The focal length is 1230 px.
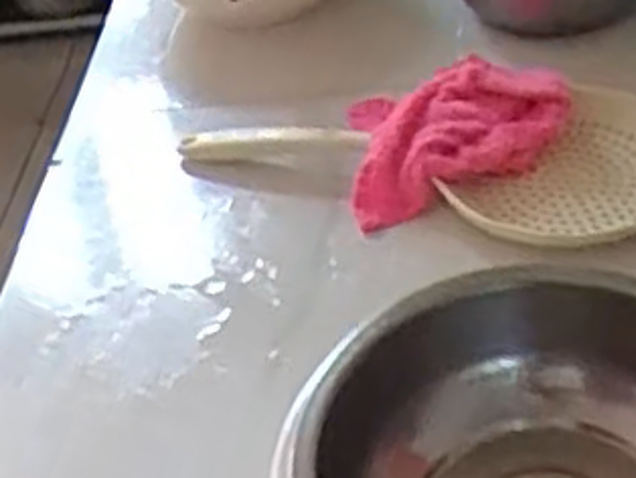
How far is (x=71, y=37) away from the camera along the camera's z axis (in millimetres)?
2558

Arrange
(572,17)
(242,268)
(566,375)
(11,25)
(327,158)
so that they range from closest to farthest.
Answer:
(566,375) → (242,268) → (327,158) → (572,17) → (11,25)

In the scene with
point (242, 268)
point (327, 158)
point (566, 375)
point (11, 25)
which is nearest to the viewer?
point (566, 375)

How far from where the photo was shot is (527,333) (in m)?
0.593

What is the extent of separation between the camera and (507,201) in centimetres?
81.7

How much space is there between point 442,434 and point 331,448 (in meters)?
0.054

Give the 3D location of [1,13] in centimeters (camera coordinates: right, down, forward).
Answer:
(-68.6, -49.2, 273.2)

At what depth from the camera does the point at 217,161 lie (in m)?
0.871

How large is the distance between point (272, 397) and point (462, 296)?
15.4 cm

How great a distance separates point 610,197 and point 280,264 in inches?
8.52

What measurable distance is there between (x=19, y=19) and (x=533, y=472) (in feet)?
7.591

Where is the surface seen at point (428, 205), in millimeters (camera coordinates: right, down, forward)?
(70, -21, 780)

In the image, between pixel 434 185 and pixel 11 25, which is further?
pixel 11 25

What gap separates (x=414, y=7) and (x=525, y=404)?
0.489 meters

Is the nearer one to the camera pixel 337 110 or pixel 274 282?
pixel 274 282

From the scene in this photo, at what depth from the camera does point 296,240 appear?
2.617ft

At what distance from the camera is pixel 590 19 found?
1.003 meters

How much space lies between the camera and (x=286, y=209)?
82.4cm

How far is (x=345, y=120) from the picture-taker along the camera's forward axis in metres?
0.863

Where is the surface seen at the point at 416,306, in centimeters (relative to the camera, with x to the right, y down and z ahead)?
(4.8, 3.3, 60.6)

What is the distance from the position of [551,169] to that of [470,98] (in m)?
0.072

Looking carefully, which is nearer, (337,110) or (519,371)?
(519,371)

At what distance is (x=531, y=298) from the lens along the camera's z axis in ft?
1.937
